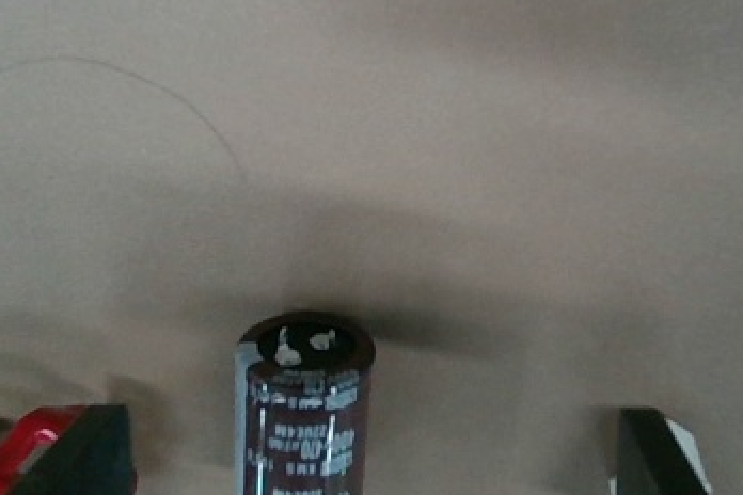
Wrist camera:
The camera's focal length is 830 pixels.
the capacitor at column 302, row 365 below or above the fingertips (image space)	above
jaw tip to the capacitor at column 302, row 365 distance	2.4 cm
